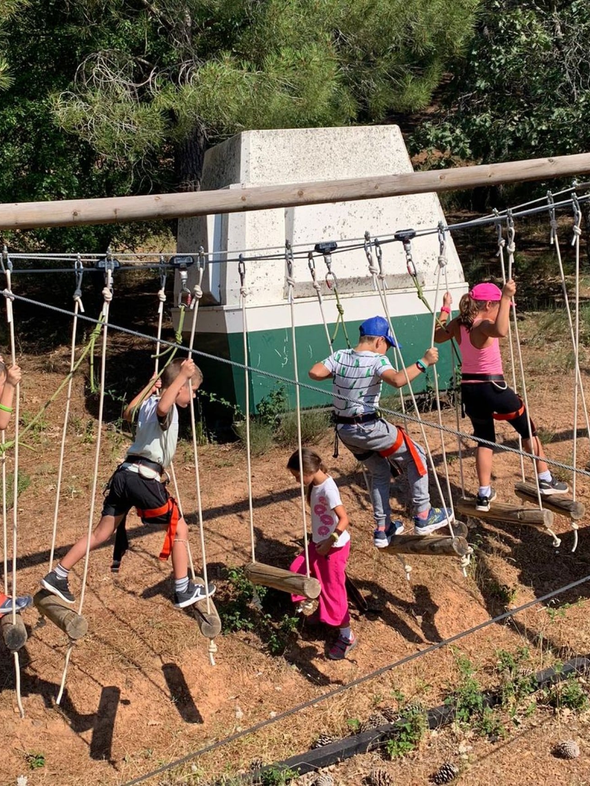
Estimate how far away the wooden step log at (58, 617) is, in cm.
469.5
